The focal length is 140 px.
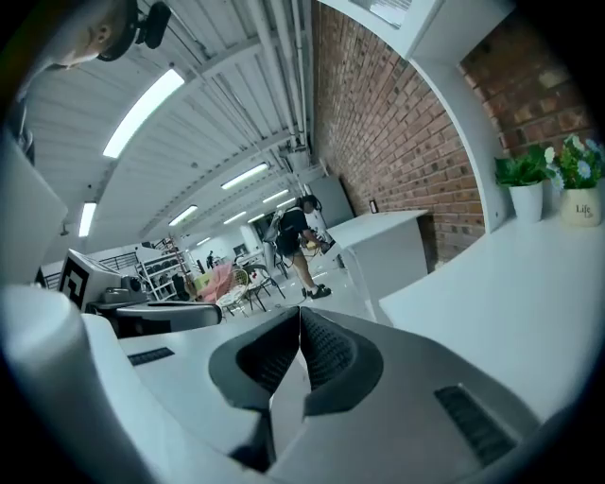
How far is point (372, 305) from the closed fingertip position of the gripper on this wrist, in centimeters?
97.8

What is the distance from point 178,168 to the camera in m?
2.070

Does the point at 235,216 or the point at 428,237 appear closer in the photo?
the point at 428,237

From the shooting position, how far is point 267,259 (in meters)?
1.772

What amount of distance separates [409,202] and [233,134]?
2.808 metres

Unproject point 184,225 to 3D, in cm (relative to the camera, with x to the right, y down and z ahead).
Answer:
(-404.7, -48.9, 411.8)

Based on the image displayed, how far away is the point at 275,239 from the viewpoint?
65.80 inches

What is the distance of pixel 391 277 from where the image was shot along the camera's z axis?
81.9cm

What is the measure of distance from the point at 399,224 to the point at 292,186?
145.46 inches

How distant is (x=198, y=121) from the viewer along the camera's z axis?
1423 millimetres

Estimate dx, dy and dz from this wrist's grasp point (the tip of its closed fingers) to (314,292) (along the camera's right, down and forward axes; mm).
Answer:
(165, 624, 1648)

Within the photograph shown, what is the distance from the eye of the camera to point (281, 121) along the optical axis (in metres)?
2.231

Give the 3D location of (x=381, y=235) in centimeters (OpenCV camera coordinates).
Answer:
(47.4, -2.2, 78.9)

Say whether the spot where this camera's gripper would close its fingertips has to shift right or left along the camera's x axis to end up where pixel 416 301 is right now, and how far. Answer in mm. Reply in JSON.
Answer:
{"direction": "right", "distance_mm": 214}

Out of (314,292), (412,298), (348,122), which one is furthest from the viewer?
(314,292)

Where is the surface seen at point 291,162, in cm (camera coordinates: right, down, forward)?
(-27.2, -204.5, 349.1)

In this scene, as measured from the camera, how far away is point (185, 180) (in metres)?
2.515

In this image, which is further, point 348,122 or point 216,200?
point 216,200

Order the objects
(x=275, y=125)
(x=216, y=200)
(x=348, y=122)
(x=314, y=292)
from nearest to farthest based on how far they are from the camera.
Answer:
(x=348, y=122) → (x=314, y=292) → (x=275, y=125) → (x=216, y=200)

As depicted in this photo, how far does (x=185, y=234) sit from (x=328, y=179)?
4.965 m

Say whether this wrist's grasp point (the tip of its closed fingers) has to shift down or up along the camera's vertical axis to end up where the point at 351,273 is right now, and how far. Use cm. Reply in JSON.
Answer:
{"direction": "down", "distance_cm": 36.5}

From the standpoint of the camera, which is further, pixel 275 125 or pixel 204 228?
pixel 204 228

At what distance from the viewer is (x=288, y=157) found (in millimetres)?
3257

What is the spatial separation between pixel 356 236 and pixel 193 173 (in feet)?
11.197

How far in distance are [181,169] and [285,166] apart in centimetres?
259.9

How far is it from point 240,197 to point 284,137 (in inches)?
90.34

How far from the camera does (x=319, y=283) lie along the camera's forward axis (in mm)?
2190
